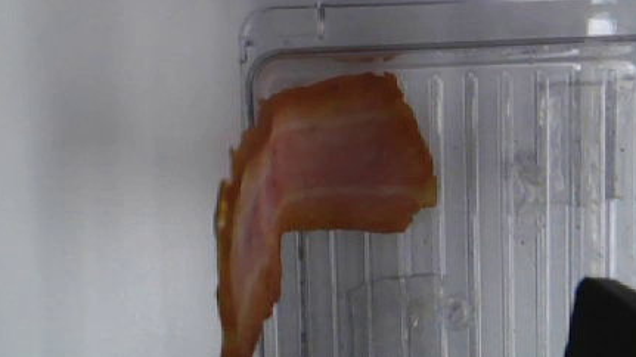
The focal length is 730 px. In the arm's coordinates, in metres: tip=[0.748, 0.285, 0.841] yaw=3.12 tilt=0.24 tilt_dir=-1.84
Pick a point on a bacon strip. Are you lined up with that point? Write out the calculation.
Bacon strip: at (323, 167)
Going straight down, the gripper lands at: (264, 286)
Gap right in the image ≈ 0.024 m
Gap up in the image ≈ 0.012 m
Image right, in the arm's axes = (cos(yaw), sin(yaw)) = (cos(3.12), sin(3.12)) = (-1.000, 0.022)
Image up, in the arm's axes = (-sin(yaw), cos(yaw)) = (-0.022, -1.000)
Move = gap right · image right + gap up · image up = 0.024 · (-1.000, 0.022) + 0.012 · (-0.022, -1.000) = (-0.024, -0.011) m
New position = tip + move = (0.748, 0.285) + (-0.024, -0.011) = (0.724, 0.274) m
Distance to move = √((-0.024)² + (-0.011)²) = 0.026 m
Lined up (within 0.02 m)? 0.026 ≥ 0.02, so no
